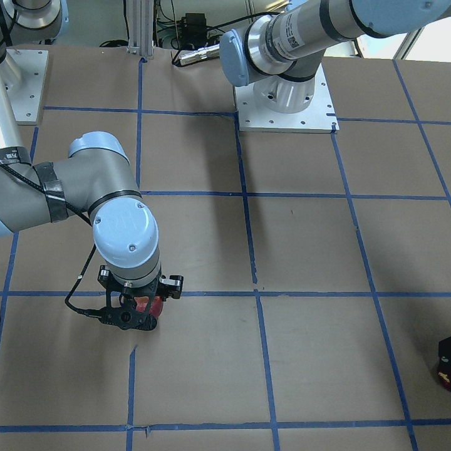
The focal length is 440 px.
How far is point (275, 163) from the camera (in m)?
1.030
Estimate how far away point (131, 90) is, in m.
1.121
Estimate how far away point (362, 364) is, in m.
0.804
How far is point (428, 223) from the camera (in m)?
0.965
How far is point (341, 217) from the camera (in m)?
0.962
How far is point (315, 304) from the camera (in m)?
0.861
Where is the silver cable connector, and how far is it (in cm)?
(198, 55), 117.1 cm
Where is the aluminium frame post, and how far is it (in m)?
(140, 12), 1.089 m
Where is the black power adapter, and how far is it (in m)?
(193, 29), 2.236 m
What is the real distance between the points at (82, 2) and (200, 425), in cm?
229.5
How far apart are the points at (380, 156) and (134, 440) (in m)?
0.840
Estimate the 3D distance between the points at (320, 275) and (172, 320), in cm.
32.0
